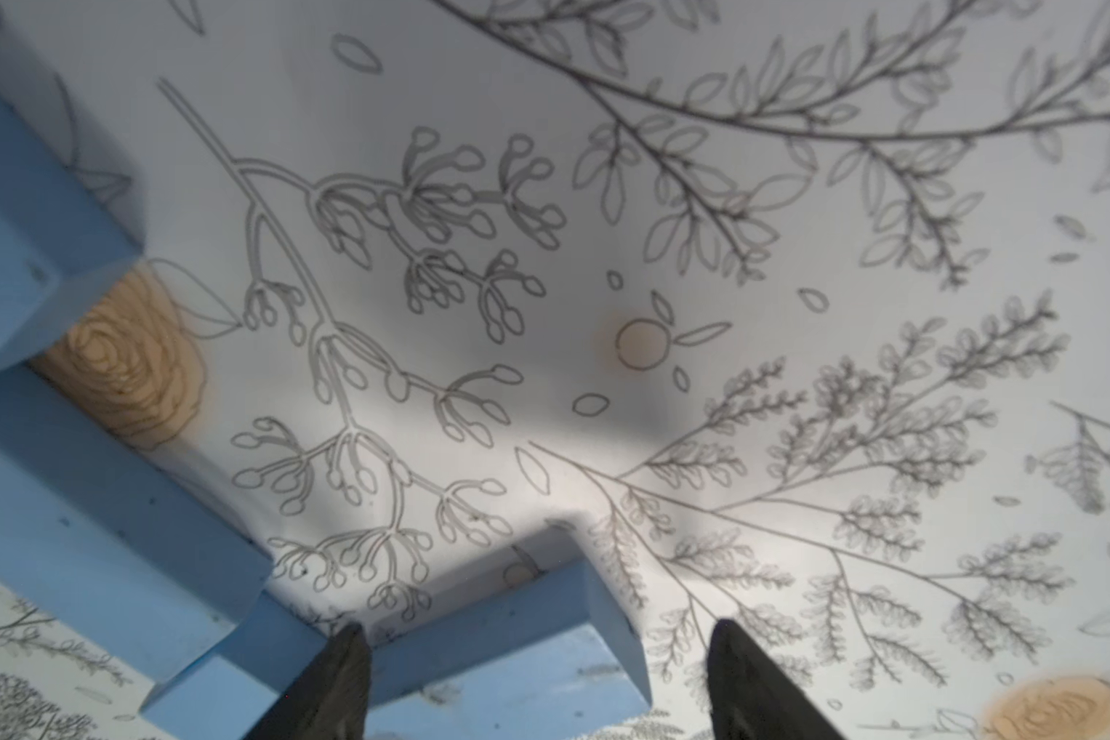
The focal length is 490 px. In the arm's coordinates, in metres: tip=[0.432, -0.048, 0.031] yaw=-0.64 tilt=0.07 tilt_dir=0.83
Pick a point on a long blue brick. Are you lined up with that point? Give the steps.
Long blue brick: pixel (522, 672)
Where the gripper would land: (532, 642)
Offset right in the image ≈ -0.002 m
Offset up in the image ≈ -0.006 m
Image right, in the arm's axes = (cos(yaw), sin(yaw)) = (cos(-0.64), sin(-0.64)) = (0.802, -0.597)
Image up, in the arm's axes = (-sin(yaw), cos(yaw)) = (0.597, 0.802)
Move = offset right * image right + offset up * image up = -0.002 * (0.802, -0.597) + (-0.006) * (0.597, 0.802) = (-0.005, -0.004) m
Goal = tip + move = (0.432, -0.048) + (-0.005, -0.004) = (0.427, -0.052) m
Length of the move = sqrt((-0.005)^2 + (-0.004)^2) = 0.006 m
Lined up (within 0.02 m)? 0.006 < 0.02, so yes
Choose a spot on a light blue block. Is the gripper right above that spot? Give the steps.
Light blue block: pixel (227, 690)
Where the gripper would land: (532, 642)
Offset right in the image ≈ -0.063 m
Offset up in the image ≈ -0.014 m
Image right, in the arm's axes = (cos(yaw), sin(yaw)) = (cos(-0.64), sin(-0.64)) = (0.802, -0.597)
Image up, in the arm's axes = (-sin(yaw), cos(yaw)) = (0.597, 0.802)
Move = offset right * image right + offset up * image up = -0.063 * (0.802, -0.597) + (-0.014) * (0.597, 0.802) = (-0.059, 0.026) m
Goal = tip + move = (0.432, -0.048) + (-0.059, 0.026) = (0.373, -0.022) m
Length of the move = sqrt((-0.059)^2 + 0.026^2) = 0.064 m
Lined up (within 0.02 m)? 0.064 >= 0.02, so no
